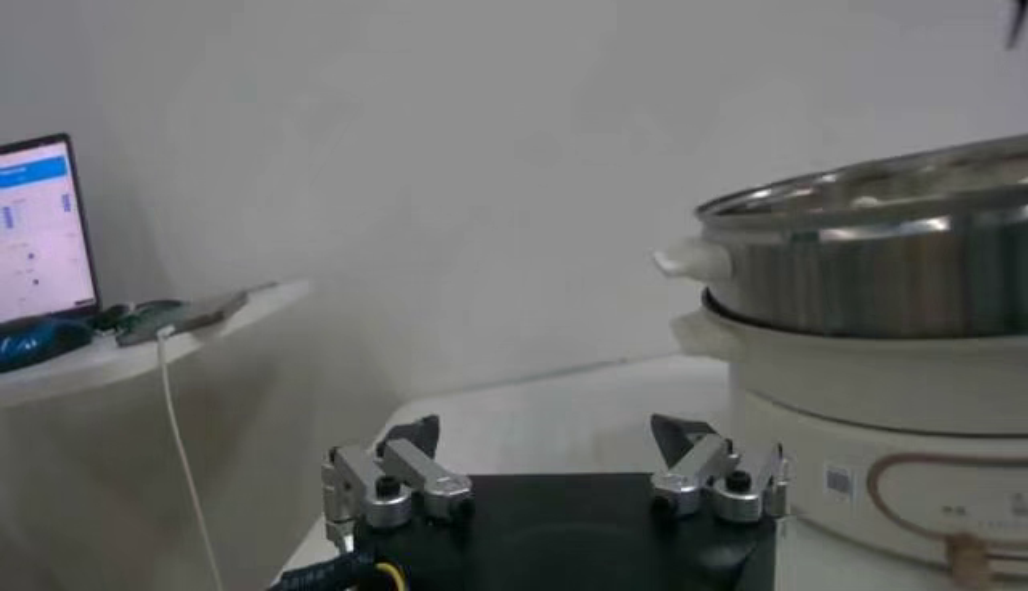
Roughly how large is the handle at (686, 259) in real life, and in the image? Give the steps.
Physical span ≈ 5.5 cm
Endpoints: (654, 259), (730, 259)
Span in pixels = 730 - 654 = 76 px
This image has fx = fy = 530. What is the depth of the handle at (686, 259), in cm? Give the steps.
Depth = focal length · physical span / span in pixels = 530 · 5.5 / 76 = 38.4 cm
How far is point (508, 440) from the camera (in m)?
0.589
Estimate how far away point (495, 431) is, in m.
0.624
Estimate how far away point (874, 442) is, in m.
0.296
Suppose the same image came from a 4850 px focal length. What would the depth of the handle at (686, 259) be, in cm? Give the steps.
Depth = focal length · physical span / span in pixels = 4850 · 5.5 / 76 = 351.0 cm
